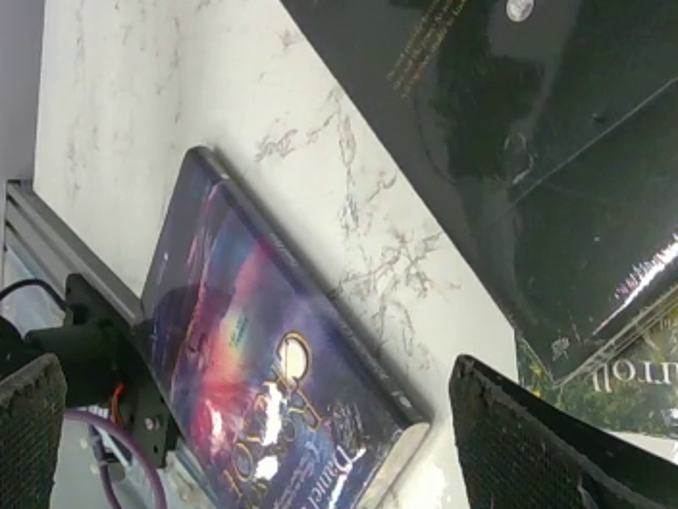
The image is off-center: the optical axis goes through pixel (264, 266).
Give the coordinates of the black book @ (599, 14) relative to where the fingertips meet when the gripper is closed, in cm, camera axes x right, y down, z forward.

(9.6, -9.1, 6.0)

